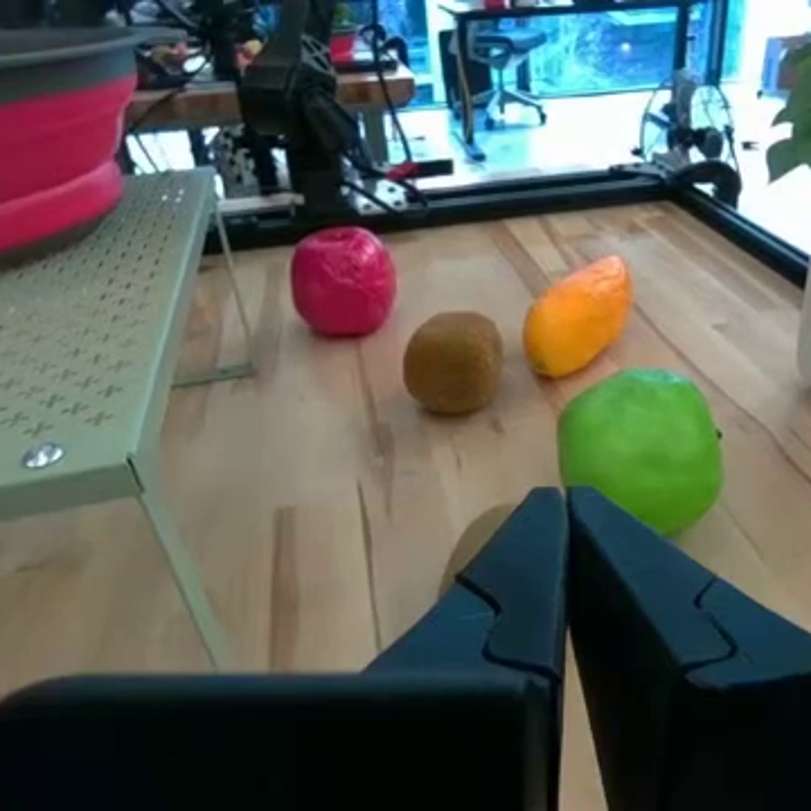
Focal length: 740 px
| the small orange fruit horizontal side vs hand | Right. |
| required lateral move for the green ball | Right. |
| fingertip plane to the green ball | 188 millimeters. |
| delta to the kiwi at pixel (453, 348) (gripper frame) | Left: 41 millimeters, down: 64 millimeters, forward: 309 millimeters. |
